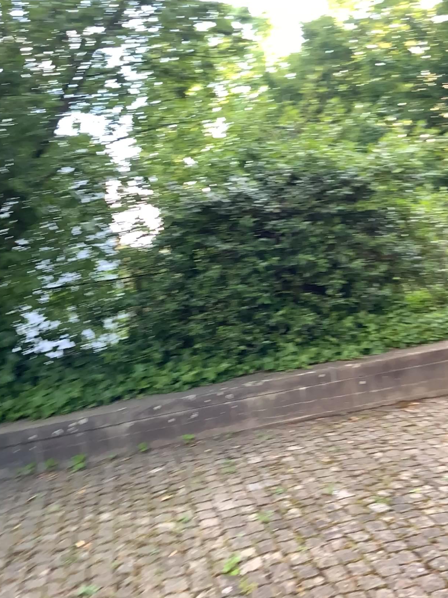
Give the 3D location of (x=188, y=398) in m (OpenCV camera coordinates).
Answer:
(-0.27, 0.76, 4.48)

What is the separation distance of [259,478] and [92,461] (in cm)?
132

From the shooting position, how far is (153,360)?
478 cm

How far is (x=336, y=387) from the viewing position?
15.3 ft

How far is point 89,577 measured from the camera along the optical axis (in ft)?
8.65

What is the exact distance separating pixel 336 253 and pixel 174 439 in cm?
199

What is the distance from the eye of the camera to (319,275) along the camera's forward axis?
4.82 m

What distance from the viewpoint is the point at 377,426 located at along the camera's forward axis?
13.6ft

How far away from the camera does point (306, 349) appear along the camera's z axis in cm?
493

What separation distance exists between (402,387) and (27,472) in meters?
2.88

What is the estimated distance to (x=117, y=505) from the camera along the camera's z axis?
3383mm

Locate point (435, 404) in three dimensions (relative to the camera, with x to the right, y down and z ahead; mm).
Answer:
(1584, 790, 4354)

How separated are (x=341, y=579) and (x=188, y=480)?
1.46 m

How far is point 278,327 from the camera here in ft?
15.9

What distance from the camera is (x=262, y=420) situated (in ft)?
14.6

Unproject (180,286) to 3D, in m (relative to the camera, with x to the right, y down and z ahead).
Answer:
(-0.35, -0.10, 4.70)
